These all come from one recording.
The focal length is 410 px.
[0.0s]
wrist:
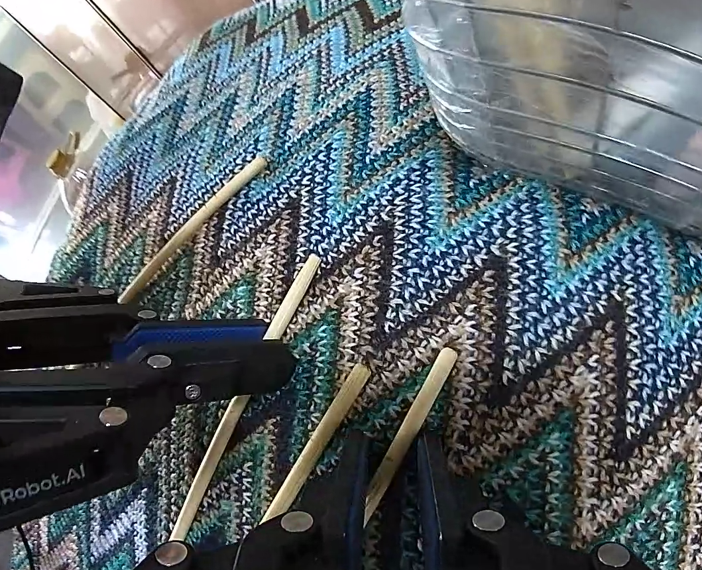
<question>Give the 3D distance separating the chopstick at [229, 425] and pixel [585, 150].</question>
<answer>0.142 meters</answer>
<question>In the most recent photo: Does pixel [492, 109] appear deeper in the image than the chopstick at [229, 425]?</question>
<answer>no</answer>
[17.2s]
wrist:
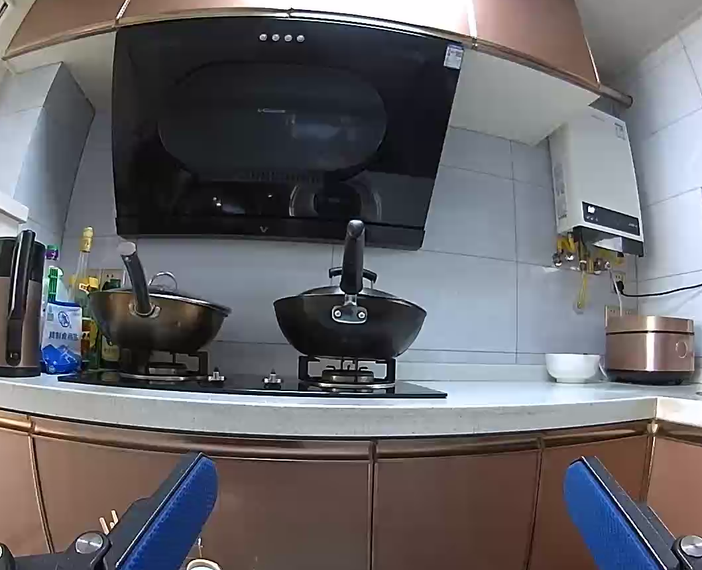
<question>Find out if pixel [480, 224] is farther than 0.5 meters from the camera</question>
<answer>yes</answer>
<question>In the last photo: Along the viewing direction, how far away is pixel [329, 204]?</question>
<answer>1.081 meters</answer>
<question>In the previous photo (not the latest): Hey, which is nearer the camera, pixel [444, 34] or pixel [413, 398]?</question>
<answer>pixel [444, 34]</answer>
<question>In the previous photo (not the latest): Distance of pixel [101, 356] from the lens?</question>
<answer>0.128 meters</answer>
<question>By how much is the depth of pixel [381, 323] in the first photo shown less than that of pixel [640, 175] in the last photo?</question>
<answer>1.180 meters</answer>
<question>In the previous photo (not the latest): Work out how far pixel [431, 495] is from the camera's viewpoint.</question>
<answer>0.079 meters</answer>
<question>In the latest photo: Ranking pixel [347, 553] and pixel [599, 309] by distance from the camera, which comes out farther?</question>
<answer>pixel [599, 309]</answer>
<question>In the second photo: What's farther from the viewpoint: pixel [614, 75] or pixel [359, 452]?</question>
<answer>pixel [614, 75]</answer>
